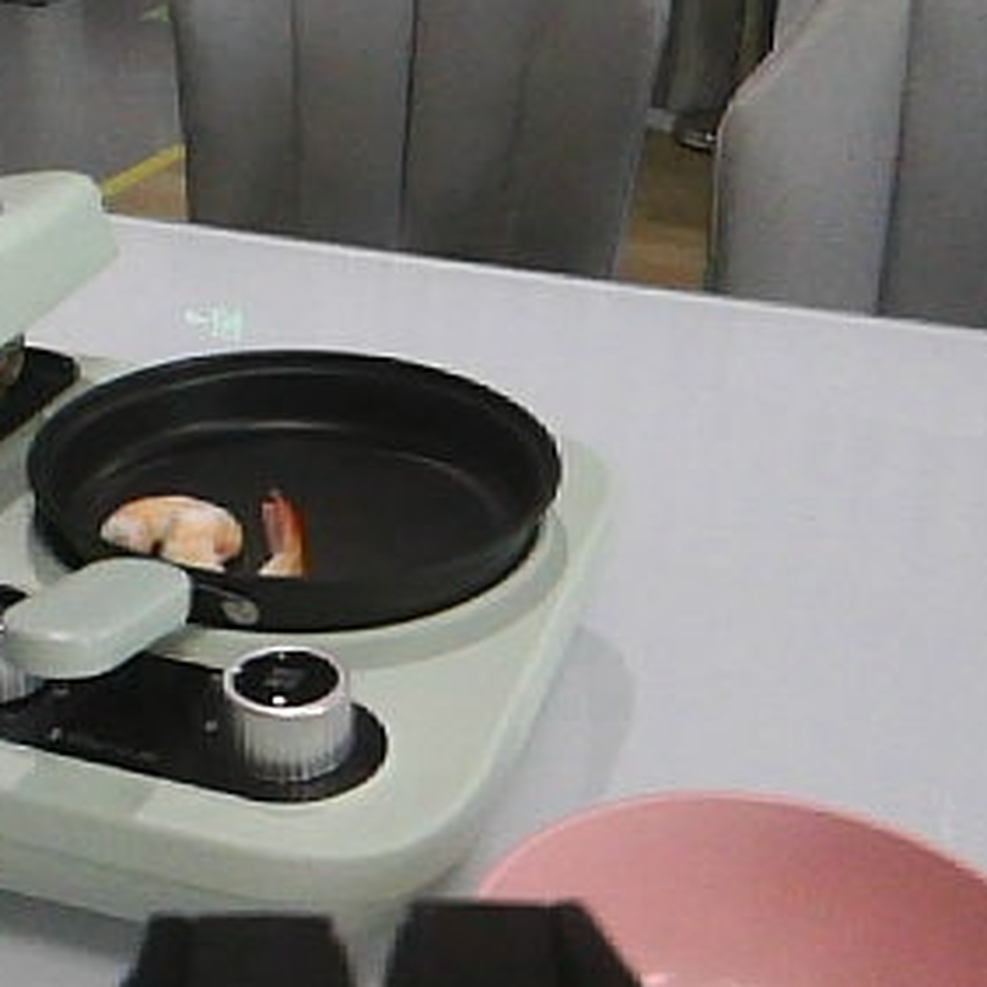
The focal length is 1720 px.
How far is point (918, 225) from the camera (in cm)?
125.9
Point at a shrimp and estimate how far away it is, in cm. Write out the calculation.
Location: (180, 530)
Opposite edges: (116, 511), (244, 547)
Apparent span = sqrt((244 - 116)^2 + (547 - 511)^2) = 133 px
True span: about 4.1 cm
Distance from the camera = focal length * true span / apparent span = 1720 * 4.1 / 133 = 53.0 cm
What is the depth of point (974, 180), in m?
1.244
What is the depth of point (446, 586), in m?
0.473
